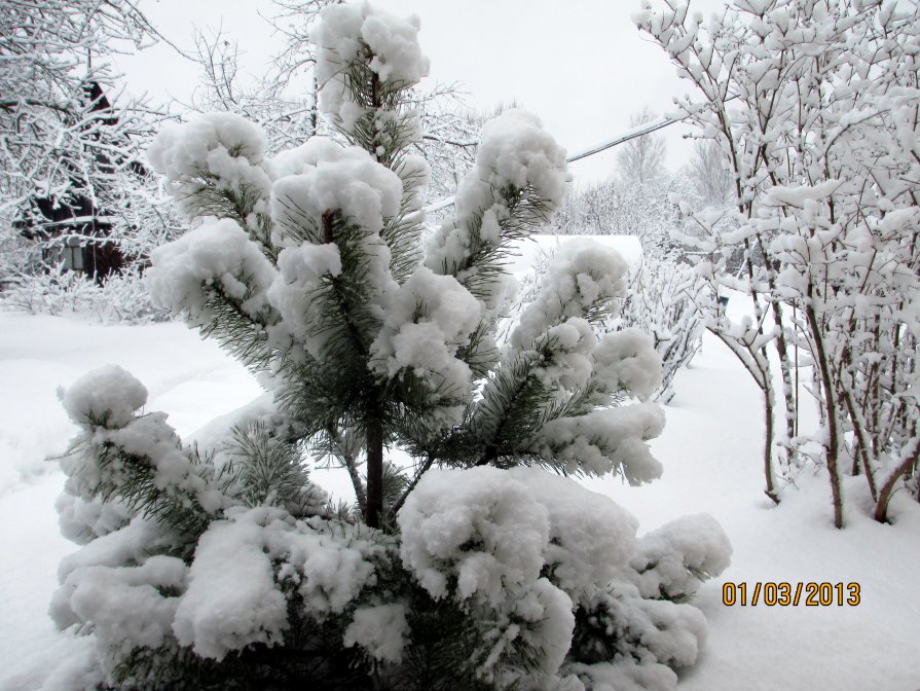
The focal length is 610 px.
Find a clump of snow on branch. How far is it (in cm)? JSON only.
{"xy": [500, 198], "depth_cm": 134.8}
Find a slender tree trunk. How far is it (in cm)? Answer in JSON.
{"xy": [830, 412], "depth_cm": 234.5}
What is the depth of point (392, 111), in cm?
144.0
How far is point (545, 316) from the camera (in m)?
1.53
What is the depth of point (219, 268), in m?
1.21
